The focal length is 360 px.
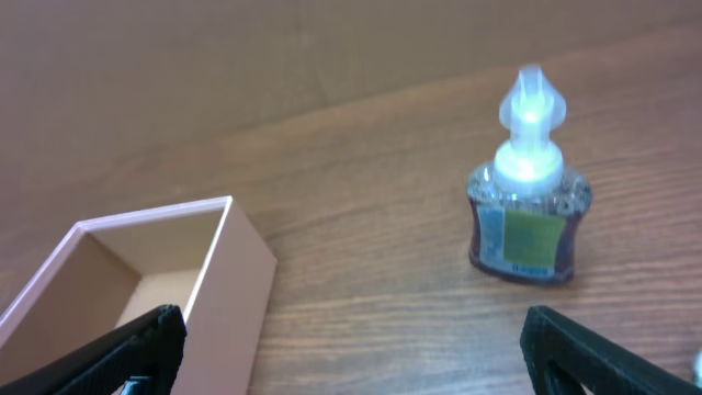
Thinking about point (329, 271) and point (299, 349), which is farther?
point (329, 271)

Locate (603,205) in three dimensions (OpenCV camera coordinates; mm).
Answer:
(242, 9, 333)

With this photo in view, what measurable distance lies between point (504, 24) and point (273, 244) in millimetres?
445

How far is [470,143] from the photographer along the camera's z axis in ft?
1.461

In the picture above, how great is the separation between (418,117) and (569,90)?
0.199 metres

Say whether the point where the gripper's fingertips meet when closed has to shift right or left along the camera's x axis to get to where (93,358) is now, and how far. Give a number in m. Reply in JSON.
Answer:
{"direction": "left", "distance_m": 0.047}

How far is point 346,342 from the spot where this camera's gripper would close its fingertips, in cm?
23.1

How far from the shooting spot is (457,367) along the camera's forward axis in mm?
269

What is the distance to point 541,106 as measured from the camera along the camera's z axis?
0.203m

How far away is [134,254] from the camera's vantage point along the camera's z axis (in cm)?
40.2

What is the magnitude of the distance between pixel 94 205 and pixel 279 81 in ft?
1.217

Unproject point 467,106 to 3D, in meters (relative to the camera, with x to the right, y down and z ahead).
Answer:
(0.169, -0.126, 0.502)

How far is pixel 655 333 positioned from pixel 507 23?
432 mm

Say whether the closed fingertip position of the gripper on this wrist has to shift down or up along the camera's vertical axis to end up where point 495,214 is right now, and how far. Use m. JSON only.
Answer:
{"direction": "up", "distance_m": 0.022}

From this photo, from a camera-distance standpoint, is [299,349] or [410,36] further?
[410,36]

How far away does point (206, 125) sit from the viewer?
64.4 cm

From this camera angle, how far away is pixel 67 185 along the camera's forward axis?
672mm

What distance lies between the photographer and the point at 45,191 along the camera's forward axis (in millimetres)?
678

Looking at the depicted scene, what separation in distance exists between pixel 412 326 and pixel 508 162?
6.17 inches

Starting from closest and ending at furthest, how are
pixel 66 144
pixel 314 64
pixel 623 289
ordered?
1. pixel 623 289
2. pixel 314 64
3. pixel 66 144

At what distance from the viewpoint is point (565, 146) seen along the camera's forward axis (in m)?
0.399

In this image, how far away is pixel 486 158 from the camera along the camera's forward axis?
1.372 ft

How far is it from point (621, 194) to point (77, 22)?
0.729 meters

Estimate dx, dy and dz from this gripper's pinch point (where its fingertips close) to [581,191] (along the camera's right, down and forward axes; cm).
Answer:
(15.6, -3.8, 14.0)

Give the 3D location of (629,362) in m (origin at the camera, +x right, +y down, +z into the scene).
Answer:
(0.050, 0.029, 0.062)

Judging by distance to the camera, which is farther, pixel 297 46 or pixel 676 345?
pixel 297 46

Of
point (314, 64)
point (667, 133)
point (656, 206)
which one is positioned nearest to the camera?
point (656, 206)
